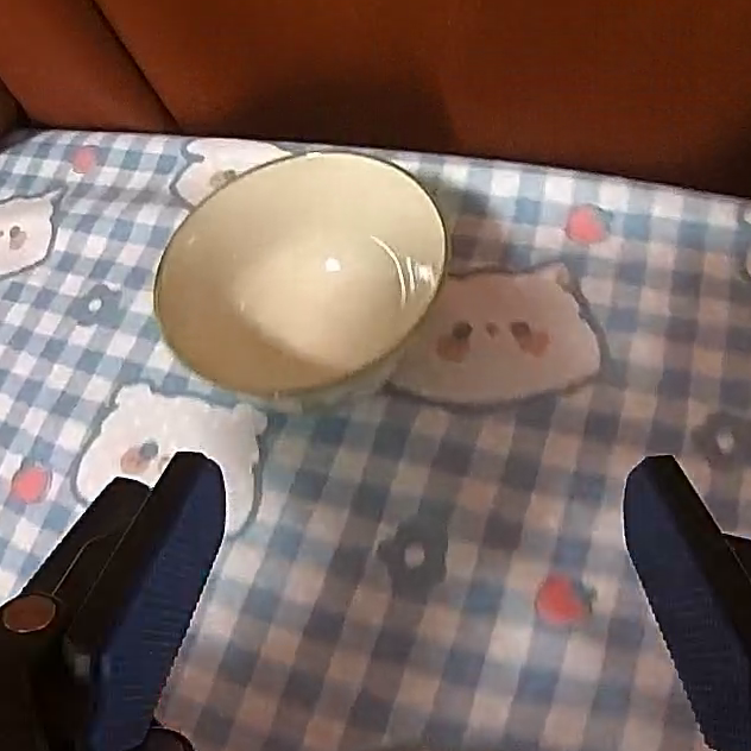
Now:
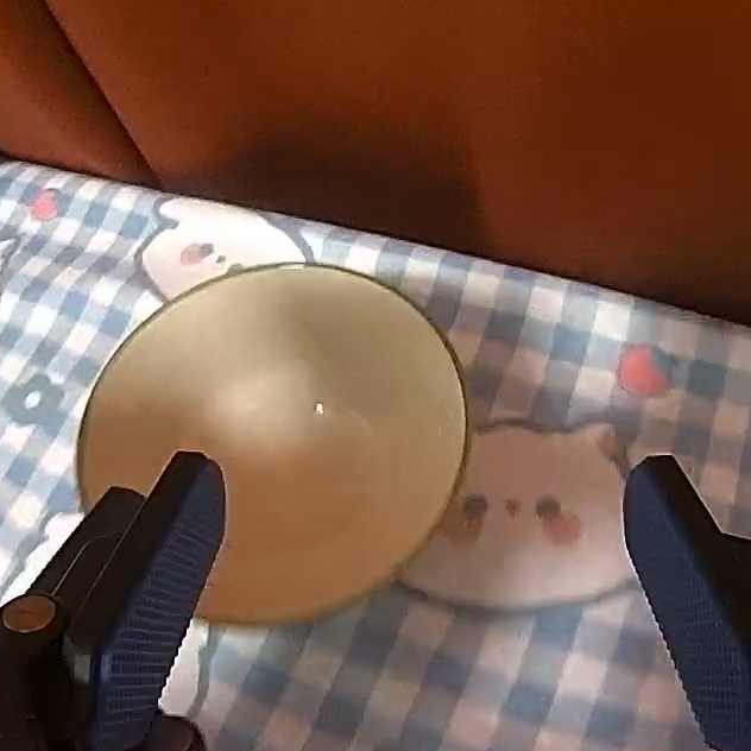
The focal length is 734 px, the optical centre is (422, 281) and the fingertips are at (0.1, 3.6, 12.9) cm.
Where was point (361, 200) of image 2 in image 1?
[351, 120]
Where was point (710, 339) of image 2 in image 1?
[637, 196]
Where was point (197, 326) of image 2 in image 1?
[229, 218]
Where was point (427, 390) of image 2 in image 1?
[415, 230]
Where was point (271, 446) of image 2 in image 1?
[295, 299]
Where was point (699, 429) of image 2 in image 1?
[636, 264]
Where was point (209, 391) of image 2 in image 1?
[241, 264]
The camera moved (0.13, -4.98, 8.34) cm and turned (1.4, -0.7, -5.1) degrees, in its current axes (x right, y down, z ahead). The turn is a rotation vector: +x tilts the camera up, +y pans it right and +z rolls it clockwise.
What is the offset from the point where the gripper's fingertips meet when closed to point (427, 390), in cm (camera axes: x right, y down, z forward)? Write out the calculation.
In image 1: (415, 230)
Lens distortion: small
Corrected for the turn = (415, 230) rotated by (-1.4, 0.7, 5.1) degrees = (428, 248)
Shift in y = 248 - 390 = -142 px
Pixels from centre = 248 - 281 = -33 px
Depth = (focal length * move down - pixels from centre * move ahead) / shift = (734 * (-4.98) - (-33) * 8.34) / (-142) = (-3655.32 - (-275.22)) / (-142) = -3380.1 / (-142) = 23.8 cm
Right of the camera = (x - centre x) * depth / focal length = (427 - 422) * 23.8 / 734 = 0.2 cm
Down from the camera = (y - centre y) * depth / focal length = (390 - 281) * 23.8 / 734 = 3.5 cm
From the fingertips = (right, down, depth) - fingertips = (0.2, 3.5, 23.8) - (0.1, 3.6, 12.9) = (0.1, -0.1, 10.9) cm
Is that point where the fingertips would close? no
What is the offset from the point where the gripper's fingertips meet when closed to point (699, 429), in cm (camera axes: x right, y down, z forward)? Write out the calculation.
In image 1: (636, 264)
Lens distortion: too large to triangulate
Depth by eye: about 27.5 cm
Right of the camera: about 11.1 cm
Down from the camera: about 5.9 cm
From the fingertips = (right, down, depth) - fingertips = (11.1, 5.9, 27.5) - (0.1, 3.6, 12.9) = (11.0, 2.3, 14.6) cm
Is that point where the fingertips would close? no
